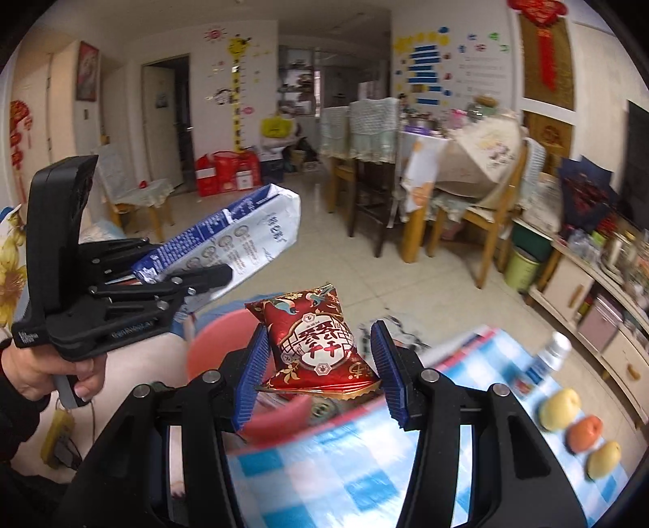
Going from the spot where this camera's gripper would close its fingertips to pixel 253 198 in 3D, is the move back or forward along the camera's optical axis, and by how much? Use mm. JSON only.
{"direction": "forward", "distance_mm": 47}

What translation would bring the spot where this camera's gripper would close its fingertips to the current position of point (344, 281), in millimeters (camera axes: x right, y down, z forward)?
(128, 53, 1213)

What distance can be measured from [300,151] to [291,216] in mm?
3380

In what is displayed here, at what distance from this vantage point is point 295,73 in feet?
10.312

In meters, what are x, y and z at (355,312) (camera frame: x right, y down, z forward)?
(0.163, 0.219, 1.144)

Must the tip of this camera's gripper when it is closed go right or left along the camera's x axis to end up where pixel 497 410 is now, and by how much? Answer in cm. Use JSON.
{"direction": "right", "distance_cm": 5.2}

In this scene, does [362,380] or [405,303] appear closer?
[362,380]

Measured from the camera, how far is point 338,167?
188.9cm

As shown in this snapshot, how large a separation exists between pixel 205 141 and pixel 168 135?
2.765 feet

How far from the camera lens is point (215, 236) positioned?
169mm

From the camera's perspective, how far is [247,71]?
90.67 inches

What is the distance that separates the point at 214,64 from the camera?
2083mm

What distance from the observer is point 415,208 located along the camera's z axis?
4.238 feet

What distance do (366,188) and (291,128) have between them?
6.305ft

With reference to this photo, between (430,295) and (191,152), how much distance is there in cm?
383.1

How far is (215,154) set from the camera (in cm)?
262.7

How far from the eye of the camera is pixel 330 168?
78.44 inches

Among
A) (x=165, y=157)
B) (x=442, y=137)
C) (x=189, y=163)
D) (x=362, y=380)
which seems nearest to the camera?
(x=362, y=380)

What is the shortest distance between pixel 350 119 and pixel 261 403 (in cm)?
145.0

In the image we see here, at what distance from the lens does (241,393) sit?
7.2 cm

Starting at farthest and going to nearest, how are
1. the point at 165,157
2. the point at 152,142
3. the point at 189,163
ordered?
the point at 189,163 → the point at 165,157 → the point at 152,142

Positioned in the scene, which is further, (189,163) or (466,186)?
(189,163)

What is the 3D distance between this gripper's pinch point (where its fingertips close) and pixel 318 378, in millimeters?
39

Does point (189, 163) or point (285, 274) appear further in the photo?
point (189, 163)

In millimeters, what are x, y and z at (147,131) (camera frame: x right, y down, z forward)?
(-2168, -1666, 2215)

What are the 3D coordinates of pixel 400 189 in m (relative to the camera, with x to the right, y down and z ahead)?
(0.435, -0.412, 1.257)

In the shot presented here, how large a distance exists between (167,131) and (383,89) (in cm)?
372.9
